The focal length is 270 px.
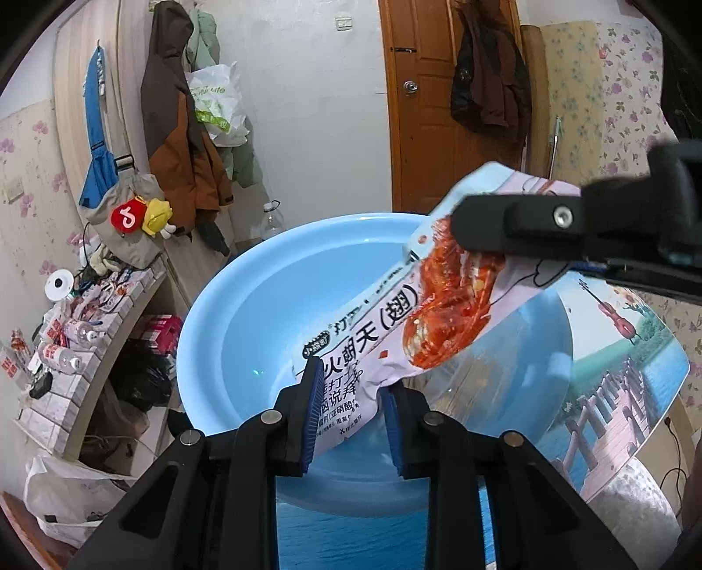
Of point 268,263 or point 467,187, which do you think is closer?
point 467,187

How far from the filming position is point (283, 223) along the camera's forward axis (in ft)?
5.015

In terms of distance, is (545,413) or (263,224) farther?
(263,224)

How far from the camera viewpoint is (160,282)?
79.8 cm

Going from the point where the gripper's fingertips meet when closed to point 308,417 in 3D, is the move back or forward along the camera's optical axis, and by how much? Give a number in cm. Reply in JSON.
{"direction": "back", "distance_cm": 5.3}

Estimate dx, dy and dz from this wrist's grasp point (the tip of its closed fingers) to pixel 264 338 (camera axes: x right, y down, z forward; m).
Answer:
(-0.073, 0.001, 0.092)

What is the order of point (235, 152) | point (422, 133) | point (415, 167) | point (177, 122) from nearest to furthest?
point (177, 122), point (235, 152), point (422, 133), point (415, 167)

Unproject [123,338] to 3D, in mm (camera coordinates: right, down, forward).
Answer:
(-658, 120, 571)

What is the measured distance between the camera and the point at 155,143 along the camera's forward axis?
23.63 inches

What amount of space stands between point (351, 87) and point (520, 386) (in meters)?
1.514

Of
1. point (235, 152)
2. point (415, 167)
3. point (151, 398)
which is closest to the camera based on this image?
point (151, 398)

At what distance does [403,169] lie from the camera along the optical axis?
141.2 cm

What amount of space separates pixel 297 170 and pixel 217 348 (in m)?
1.442

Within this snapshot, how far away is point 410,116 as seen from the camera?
1.211 metres

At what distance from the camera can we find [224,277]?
7.98 inches

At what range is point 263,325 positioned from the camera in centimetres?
22.5

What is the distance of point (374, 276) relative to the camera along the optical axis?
0.899 ft

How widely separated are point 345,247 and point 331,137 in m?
1.306

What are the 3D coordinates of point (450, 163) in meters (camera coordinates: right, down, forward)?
(0.601, -0.798, 1.389)

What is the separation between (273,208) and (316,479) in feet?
4.815

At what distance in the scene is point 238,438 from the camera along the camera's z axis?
6.3 centimetres

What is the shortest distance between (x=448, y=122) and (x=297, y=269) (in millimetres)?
1508

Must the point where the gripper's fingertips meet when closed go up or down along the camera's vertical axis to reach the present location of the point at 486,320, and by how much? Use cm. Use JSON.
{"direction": "up", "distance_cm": 2.7}

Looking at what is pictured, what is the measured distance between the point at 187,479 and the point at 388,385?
7.5 centimetres

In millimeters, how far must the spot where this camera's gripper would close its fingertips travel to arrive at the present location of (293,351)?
117

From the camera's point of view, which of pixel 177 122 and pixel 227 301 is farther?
pixel 177 122

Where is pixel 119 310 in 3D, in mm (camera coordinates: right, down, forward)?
(-663, 38, 563)
